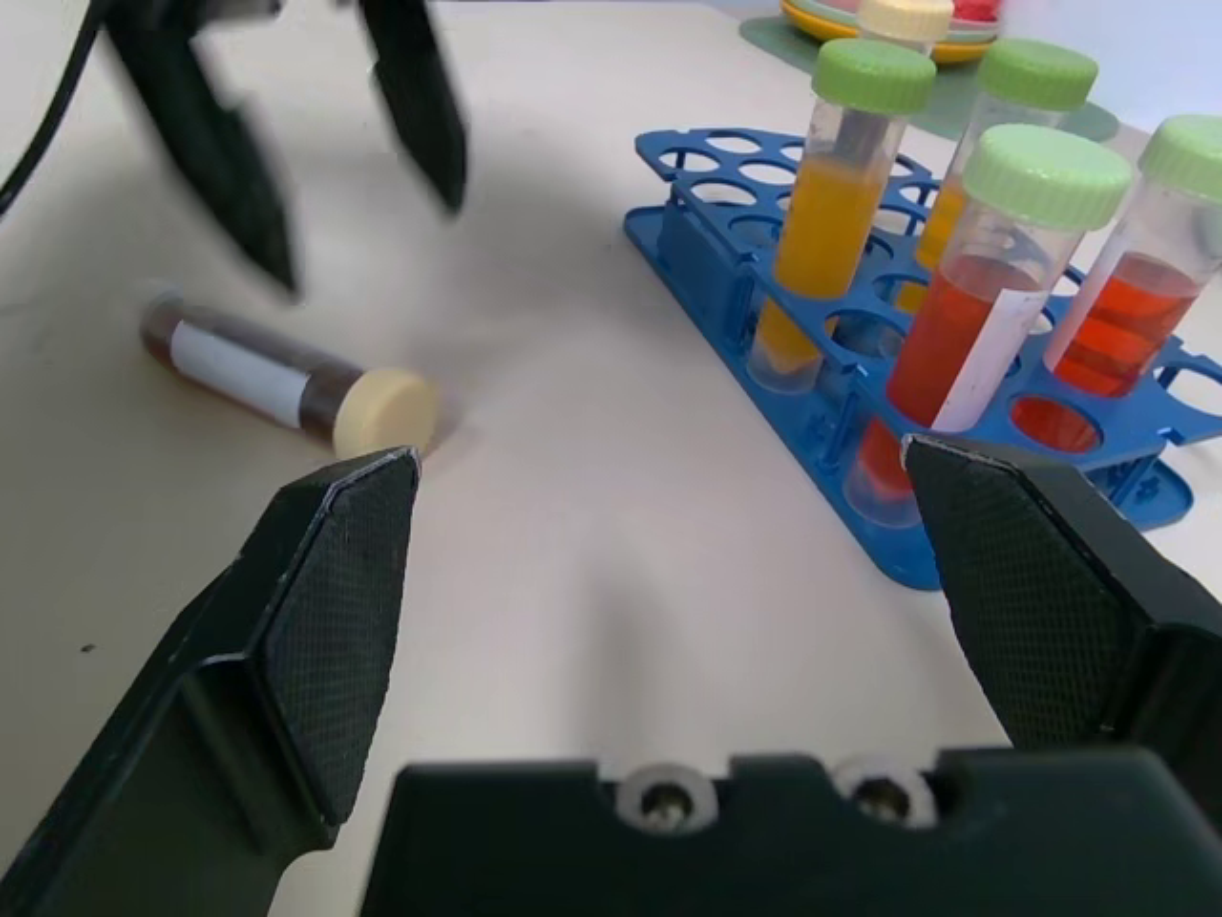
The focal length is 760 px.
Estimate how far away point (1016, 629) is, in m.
0.076
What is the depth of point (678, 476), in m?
0.238
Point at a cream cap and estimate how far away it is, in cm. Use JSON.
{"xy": [388, 409], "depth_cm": 21.3}
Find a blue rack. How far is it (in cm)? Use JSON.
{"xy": [711, 239], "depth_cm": 28.4}
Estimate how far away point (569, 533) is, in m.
0.214
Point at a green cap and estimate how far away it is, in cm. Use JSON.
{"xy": [1045, 176], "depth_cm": 15.9}
